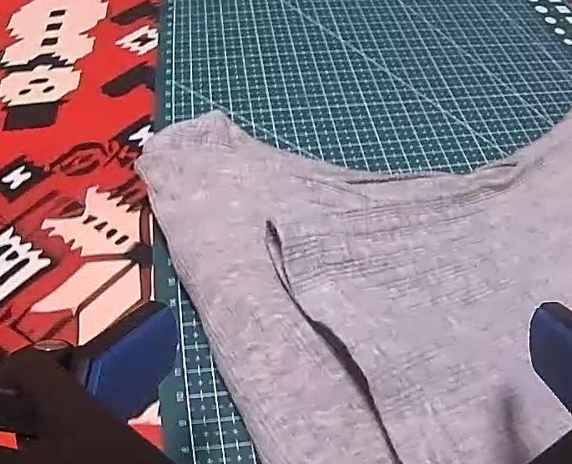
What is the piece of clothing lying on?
A green cutting mat
I'd like the distance from the camera to the grey garment at 442,244. I need it in centimetres. No need to be exact. Number only.
25
How far back from the lens is pixel 199,248? I need it in centimetres. No need to be exact. Number only.
24
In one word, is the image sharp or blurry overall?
Blurry
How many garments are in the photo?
There is one garment.
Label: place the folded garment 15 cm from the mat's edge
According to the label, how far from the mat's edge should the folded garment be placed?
The label says to place it 15 cm from the mat's edge.
Hey, which is nearer the camera, pixel 351,300 or the red patterned desk cloth at 24,168?
pixel 351,300
From where this photo was taken, how far away is pixel 76,134? I need it in centimetres. No need to be exact. Number only.
31
